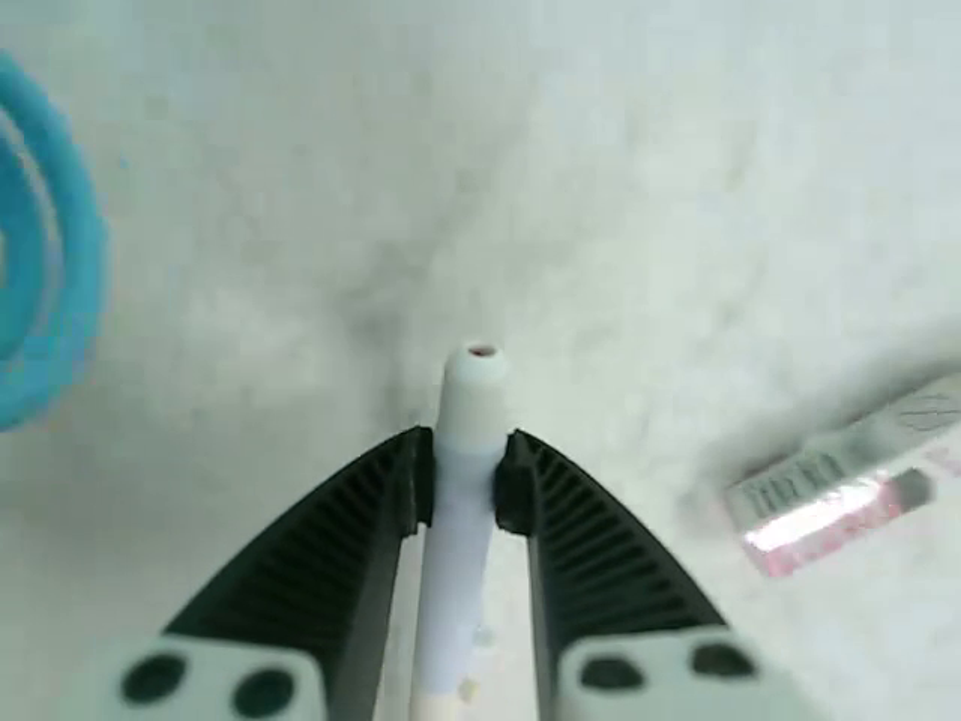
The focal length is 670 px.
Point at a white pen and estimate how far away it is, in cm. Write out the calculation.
Position in the image: (454, 571)
Opposite edges: (428, 528), (492, 538)
Span in pixels = sqrt((492 - 428)^2 + (538 - 528)^2) = 65 px
Physical span ≈ 1.3 cm
Depth = focal length * physical span / span in pixels = 670 * 1.3 / 65 = 13.4 cm
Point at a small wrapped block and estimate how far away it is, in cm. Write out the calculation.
Position in the image: (832, 488)
Opposite edges: (836, 430), (885, 524)
Span in pixels = sqrt((885 - 836)^2 + (524 - 430)^2) = 106 px
Physical span ≈ 2.3 cm
Depth = focal length * physical span / span in pixels = 670 * 2.3 / 106 = 14.5 cm
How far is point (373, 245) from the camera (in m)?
0.144
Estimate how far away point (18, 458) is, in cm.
16.5
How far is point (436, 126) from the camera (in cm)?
13.4
